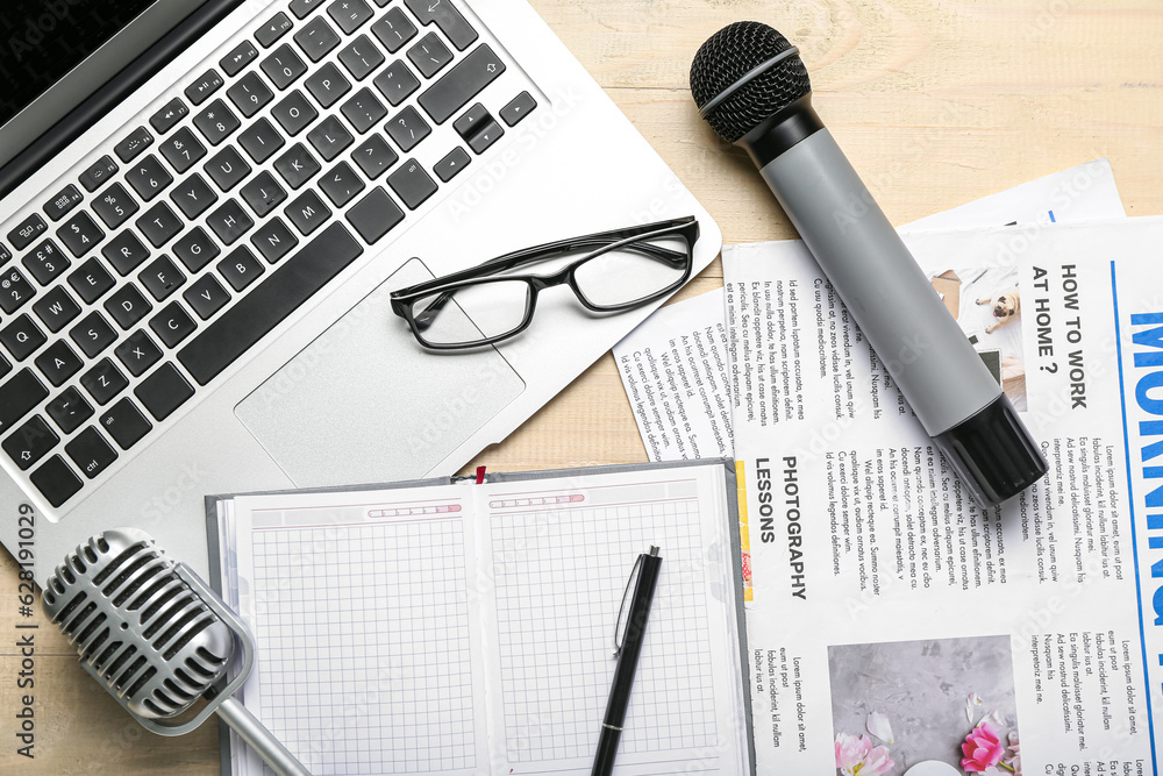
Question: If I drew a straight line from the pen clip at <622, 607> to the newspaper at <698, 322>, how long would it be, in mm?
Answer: 132

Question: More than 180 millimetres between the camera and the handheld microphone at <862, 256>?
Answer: yes

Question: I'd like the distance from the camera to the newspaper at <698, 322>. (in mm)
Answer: 466

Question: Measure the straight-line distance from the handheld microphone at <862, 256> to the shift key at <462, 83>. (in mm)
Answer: 184

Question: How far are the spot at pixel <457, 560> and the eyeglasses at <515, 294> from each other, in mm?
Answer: 120

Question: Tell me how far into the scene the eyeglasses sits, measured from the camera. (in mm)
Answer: 449

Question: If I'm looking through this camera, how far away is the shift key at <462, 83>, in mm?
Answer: 437

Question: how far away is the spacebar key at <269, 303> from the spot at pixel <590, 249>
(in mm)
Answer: 138

